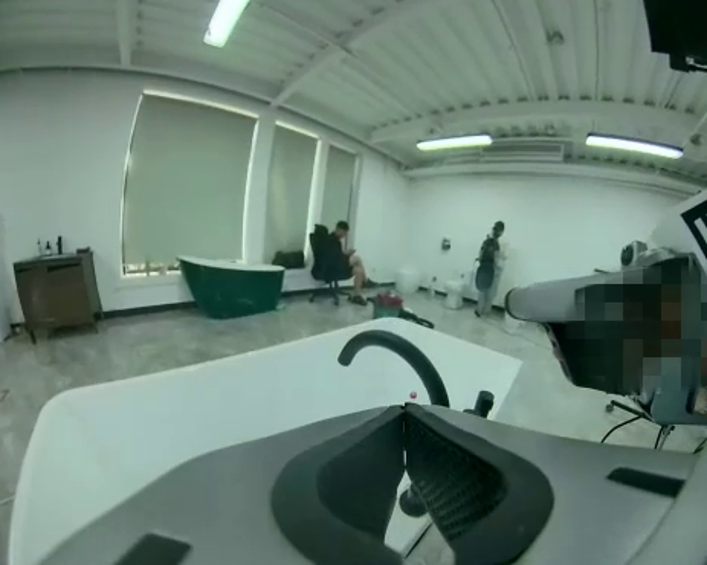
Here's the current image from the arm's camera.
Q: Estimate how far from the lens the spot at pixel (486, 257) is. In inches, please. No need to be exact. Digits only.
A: 128
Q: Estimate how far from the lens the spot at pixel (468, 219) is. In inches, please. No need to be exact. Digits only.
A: 151
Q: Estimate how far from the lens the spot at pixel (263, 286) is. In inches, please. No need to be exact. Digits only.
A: 107
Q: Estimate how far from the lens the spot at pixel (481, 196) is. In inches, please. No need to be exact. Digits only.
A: 141
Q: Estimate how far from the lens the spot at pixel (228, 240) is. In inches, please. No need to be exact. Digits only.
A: 118
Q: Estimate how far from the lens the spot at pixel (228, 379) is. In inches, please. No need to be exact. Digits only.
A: 27
